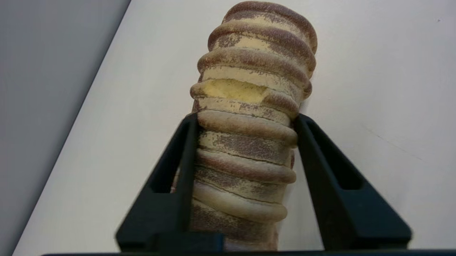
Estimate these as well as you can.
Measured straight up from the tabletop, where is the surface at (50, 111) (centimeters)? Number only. 2.0
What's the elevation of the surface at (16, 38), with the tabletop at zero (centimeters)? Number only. 5.6
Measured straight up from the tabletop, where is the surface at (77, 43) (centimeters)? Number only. 2.4
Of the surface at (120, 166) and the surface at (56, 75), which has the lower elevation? surface at (120, 166)
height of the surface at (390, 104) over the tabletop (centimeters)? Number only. 0.0
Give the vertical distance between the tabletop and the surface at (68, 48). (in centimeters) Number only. 2.8
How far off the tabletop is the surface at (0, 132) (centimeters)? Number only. 4.2
